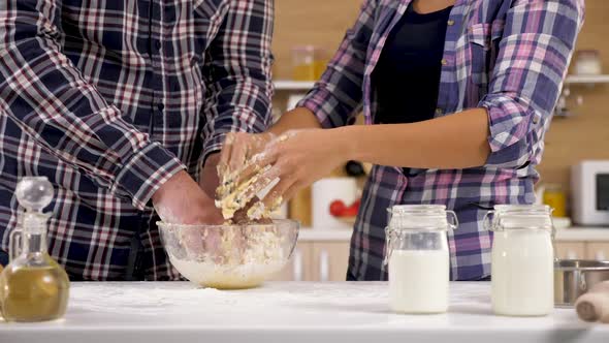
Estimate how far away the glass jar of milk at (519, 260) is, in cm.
174.4
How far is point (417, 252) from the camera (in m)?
1.771
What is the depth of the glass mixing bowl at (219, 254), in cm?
210.6
